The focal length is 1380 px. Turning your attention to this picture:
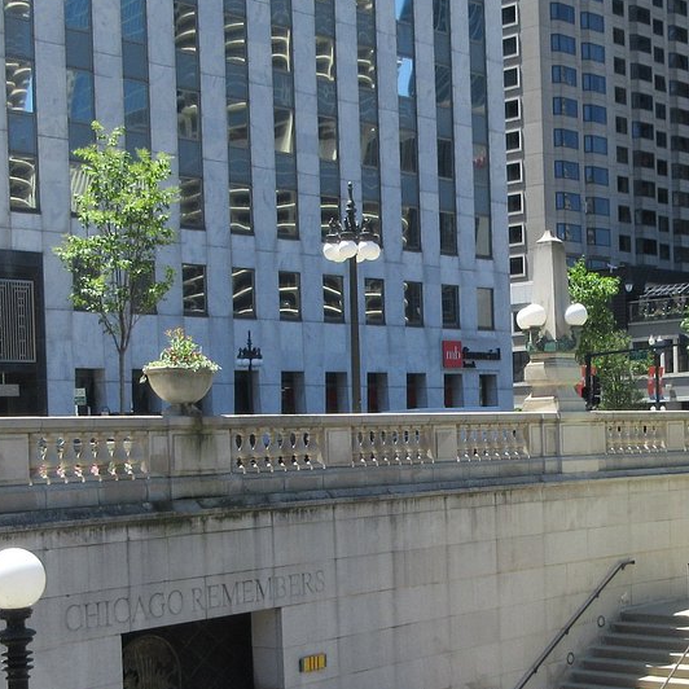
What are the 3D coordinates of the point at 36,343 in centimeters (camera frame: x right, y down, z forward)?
(-889, 4, 4137)

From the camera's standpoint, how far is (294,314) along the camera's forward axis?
48368 millimetres

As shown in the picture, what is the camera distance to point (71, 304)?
4167 centimetres

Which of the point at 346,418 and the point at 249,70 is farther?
the point at 249,70

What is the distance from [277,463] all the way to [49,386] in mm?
25068

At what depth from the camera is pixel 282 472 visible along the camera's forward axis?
1746 cm

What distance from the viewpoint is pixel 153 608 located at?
616 inches

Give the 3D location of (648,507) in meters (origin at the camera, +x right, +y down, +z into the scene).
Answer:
(5.24, 2.79, 23.40)

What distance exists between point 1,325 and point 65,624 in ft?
89.0

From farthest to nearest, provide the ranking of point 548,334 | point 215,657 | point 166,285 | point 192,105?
1. point 192,105
2. point 166,285
3. point 548,334
4. point 215,657

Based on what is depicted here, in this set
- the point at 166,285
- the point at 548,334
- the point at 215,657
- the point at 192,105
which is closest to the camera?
the point at 215,657

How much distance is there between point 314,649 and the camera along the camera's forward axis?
17439 mm

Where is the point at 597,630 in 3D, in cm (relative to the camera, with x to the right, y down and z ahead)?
(412, 465, 2201)

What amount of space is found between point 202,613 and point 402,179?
37.7 meters

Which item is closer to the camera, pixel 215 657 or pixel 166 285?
pixel 215 657

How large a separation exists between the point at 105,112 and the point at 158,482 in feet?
95.2

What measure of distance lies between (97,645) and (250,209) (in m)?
33.1

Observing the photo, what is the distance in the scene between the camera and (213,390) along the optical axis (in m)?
44.9

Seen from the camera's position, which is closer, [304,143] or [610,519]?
[610,519]

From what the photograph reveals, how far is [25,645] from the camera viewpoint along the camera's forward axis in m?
10.2

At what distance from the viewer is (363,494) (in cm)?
1836

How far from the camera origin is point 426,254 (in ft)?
175

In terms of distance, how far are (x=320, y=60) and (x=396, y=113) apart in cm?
420
